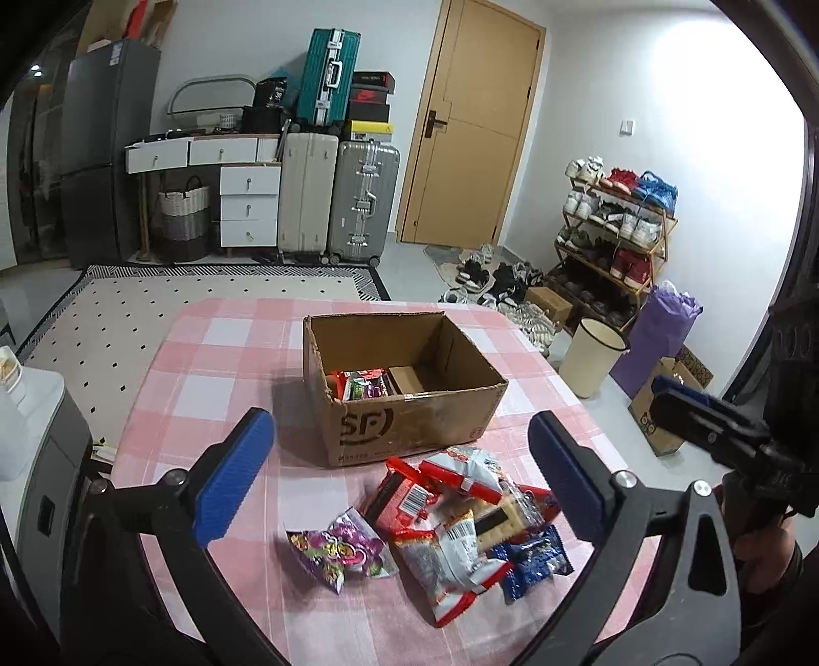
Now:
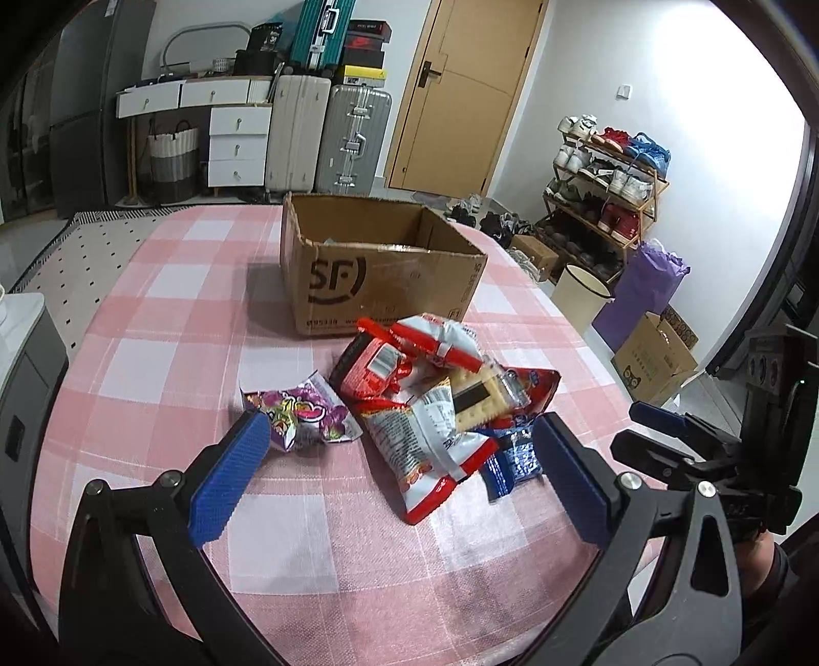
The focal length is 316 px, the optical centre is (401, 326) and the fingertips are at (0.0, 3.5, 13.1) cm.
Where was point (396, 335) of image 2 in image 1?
[424, 473]
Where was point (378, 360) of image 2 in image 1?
[408, 501]
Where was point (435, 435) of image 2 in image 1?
[460, 568]
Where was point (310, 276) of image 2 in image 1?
[341, 427]
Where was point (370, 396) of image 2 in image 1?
[402, 530]
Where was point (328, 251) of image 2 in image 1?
[357, 407]
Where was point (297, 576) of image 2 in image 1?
out of view
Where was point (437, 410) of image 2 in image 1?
[461, 545]
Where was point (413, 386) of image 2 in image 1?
[439, 508]
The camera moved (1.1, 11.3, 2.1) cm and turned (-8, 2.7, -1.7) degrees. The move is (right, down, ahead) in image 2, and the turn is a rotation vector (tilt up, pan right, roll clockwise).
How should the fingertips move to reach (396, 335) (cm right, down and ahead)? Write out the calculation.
In image 1: (424, 473)
Lens distortion: too large to triangulate
Depth by eye: about 34.3 cm
Right of the camera = (x - centre x) * depth / focal length = (396 - 401) * 34.3 / 316 = -0.5 cm
Down from the camera = (y - centre y) * depth / focal length = (335 - 326) * 34.3 / 316 = 1.0 cm
Offset = (right, down, depth) - fingertips = (-0.5, 1.0, 34.3) - (0.0, 3.5, 13.1) = (-0.5, -2.5, 21.2) cm
Between the fingers? no
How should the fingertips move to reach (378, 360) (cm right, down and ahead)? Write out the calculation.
In image 1: (408, 501)
Lens distortion: too large to triangulate
Depth by eye: about 30.8 cm
Right of the camera = (x - centre x) * depth / focal length = (378 - 401) * 30.8 / 316 = -2.2 cm
Down from the camera = (y - centre y) * depth / focal length = (360 - 326) * 30.8 / 316 = 3.3 cm
Offset = (right, down, depth) - fingertips = (-2.2, 3.3, 30.8) - (0.0, 3.5, 13.1) = (-2.2, -0.2, 17.7) cm
Between the fingers? no
